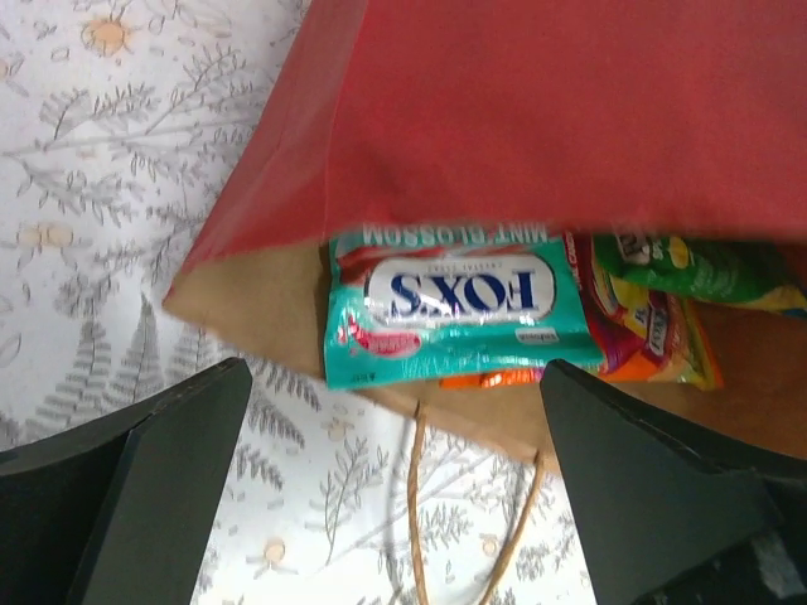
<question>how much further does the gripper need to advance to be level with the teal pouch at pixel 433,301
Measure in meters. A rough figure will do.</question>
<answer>0.07</answer>
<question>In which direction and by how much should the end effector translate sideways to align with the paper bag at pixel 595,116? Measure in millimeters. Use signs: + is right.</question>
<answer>+49</answer>
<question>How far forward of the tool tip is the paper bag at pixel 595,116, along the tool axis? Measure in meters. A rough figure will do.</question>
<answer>0.03</answer>
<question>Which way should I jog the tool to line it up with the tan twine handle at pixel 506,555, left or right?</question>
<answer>right</answer>
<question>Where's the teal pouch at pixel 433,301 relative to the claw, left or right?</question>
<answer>right</answer>
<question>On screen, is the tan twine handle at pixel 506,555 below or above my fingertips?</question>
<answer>below</answer>
